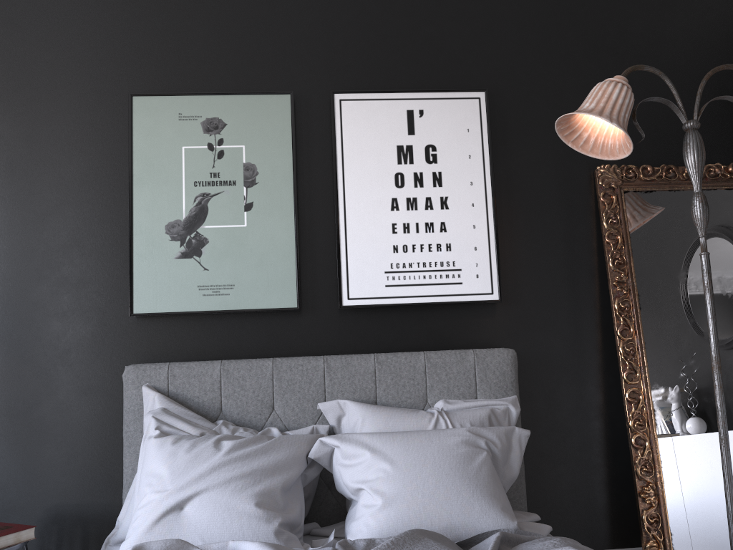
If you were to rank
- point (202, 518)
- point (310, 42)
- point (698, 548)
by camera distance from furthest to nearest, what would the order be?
point (310, 42), point (698, 548), point (202, 518)

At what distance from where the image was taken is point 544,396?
3.08 metres

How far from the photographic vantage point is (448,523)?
2174 mm

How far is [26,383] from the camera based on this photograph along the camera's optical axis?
2918 mm

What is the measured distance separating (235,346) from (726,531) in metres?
2.41

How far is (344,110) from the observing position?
10.2 ft

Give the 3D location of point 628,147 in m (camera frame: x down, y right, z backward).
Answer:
(-0.55, 1.04, -2.51)

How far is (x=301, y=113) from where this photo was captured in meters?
3.16

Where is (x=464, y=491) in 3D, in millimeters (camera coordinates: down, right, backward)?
(717, 344, -2234)

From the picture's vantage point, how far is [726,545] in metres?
2.87

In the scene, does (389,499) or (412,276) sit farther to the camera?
(412,276)

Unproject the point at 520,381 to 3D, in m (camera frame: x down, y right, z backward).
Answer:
(0.45, 0.75, -3.08)

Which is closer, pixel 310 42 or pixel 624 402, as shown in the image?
pixel 624 402

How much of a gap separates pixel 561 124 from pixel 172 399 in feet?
6.56

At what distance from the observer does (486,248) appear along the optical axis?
10.1ft

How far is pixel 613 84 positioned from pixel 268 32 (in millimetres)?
1694

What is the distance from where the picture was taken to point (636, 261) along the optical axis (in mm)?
3121

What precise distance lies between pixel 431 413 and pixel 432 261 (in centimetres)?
75

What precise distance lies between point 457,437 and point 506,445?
0.24m

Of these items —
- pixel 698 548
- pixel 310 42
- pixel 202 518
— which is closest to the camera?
pixel 202 518

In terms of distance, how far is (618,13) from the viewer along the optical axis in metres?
3.34

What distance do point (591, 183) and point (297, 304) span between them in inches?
63.2
